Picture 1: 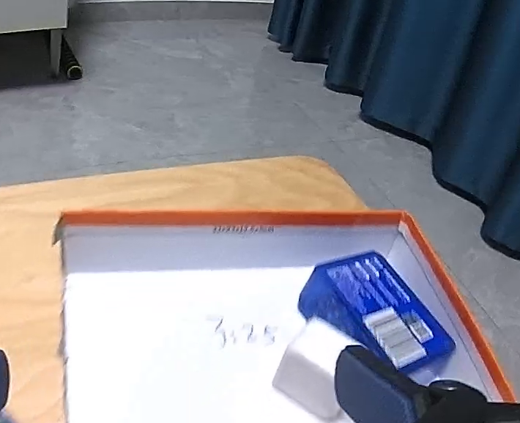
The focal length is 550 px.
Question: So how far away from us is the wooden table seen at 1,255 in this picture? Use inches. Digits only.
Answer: 12.7

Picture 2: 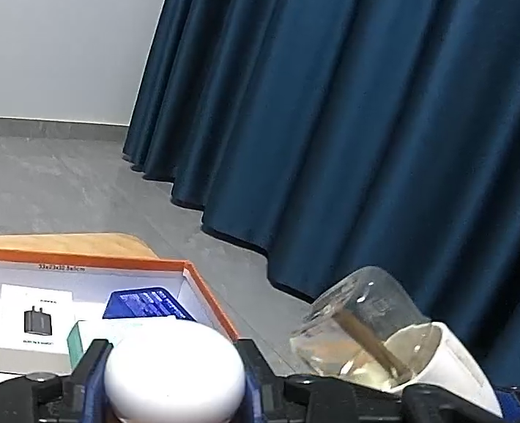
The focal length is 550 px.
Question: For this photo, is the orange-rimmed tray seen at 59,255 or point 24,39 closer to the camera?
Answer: orange-rimmed tray seen at 59,255

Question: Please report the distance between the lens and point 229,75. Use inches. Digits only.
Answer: 62.4

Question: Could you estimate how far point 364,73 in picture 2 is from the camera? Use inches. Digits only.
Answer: 49.2

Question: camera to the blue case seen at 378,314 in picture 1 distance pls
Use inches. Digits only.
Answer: 12.0

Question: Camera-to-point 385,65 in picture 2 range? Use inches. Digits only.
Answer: 48.1

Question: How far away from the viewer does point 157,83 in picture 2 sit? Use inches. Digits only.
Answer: 70.0

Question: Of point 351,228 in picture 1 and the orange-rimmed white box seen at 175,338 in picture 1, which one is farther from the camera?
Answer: point 351,228 in picture 1

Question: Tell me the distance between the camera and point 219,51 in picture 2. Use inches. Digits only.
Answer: 62.3

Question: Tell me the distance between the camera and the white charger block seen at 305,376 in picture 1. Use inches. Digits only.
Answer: 10.6

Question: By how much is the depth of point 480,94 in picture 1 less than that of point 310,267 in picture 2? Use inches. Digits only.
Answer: 10.1

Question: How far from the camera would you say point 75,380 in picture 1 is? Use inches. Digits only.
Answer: 10.5

